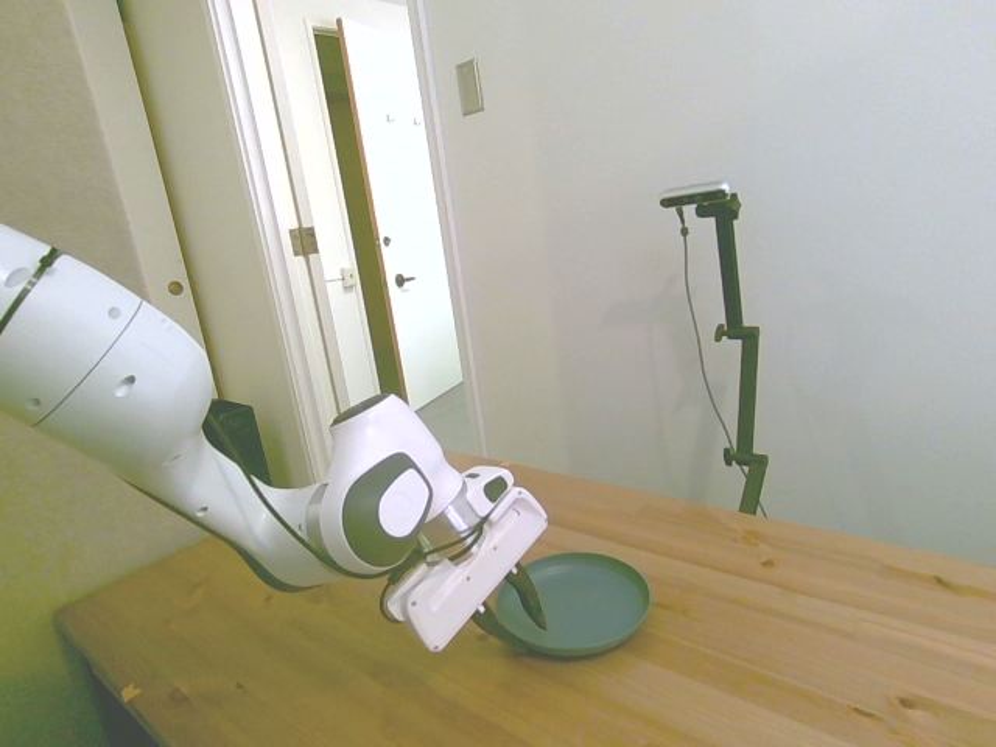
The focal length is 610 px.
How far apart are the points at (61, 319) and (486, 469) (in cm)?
43.6
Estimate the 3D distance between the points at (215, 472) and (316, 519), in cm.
10.0
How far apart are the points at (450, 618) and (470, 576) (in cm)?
4.6
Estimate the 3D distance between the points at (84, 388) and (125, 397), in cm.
2.2
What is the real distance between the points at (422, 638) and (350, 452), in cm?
21.3
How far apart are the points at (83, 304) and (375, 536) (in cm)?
27.4
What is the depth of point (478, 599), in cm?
65.9
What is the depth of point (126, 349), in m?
0.39
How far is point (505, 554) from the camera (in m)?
0.68
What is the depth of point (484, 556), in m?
0.67
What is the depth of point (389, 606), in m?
0.62
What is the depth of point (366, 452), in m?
0.56
